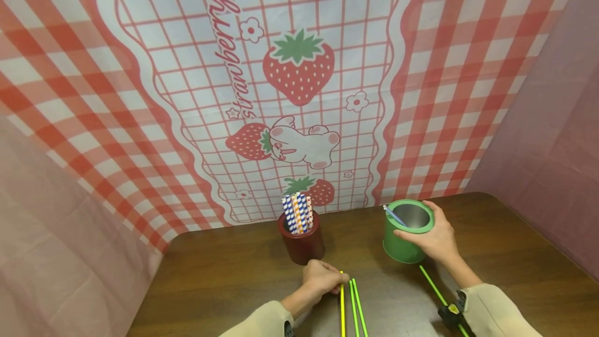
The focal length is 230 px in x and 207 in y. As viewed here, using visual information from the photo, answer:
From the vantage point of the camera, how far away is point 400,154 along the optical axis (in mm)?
570

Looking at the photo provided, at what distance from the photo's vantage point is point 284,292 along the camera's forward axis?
0.54m

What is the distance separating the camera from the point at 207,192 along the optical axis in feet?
2.04

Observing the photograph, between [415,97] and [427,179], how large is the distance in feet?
0.96

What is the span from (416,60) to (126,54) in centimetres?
49.8

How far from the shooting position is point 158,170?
0.56m

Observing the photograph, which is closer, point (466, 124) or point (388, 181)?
point (466, 124)

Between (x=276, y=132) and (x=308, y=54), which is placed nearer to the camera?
(x=308, y=54)

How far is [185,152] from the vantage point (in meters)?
0.52

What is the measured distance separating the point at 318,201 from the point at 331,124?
0.930ft

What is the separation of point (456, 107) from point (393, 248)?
1.257 feet

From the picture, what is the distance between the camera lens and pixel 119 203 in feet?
1.82

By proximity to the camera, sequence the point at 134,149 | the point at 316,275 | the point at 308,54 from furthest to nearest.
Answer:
the point at 134,149
the point at 316,275
the point at 308,54

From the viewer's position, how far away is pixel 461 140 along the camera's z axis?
564mm

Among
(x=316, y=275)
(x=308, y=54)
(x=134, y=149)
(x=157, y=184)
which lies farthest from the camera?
(x=157, y=184)

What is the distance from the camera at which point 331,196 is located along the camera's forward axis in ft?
2.16

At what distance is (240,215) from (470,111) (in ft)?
2.19

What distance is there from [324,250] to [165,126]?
500 mm

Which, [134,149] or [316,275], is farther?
[134,149]

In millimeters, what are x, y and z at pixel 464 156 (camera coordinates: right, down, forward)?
(448, -32, 597)

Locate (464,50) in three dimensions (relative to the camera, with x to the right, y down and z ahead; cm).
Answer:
(31.8, -24.3, 42.5)

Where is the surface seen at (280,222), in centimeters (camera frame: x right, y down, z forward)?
(-3.3, 14.6, 54.9)

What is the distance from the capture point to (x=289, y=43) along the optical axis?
0.37 meters
